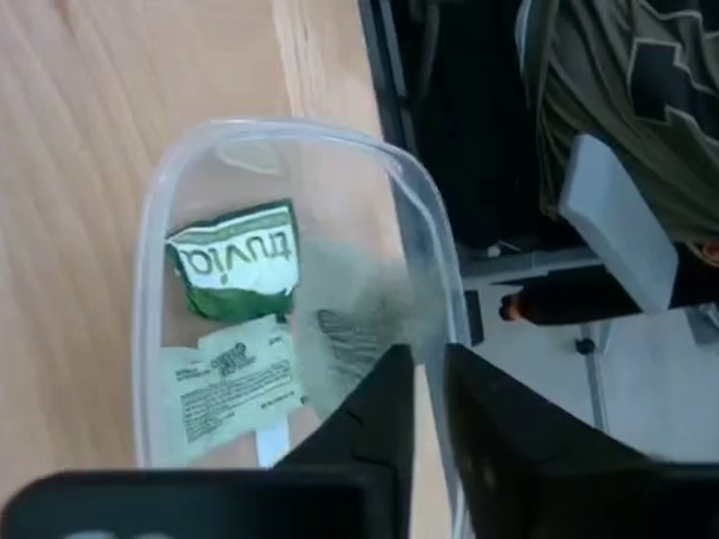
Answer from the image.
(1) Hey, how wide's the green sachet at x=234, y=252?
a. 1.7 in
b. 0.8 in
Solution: a
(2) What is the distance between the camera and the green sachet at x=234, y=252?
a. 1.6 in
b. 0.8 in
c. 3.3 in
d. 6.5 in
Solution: d
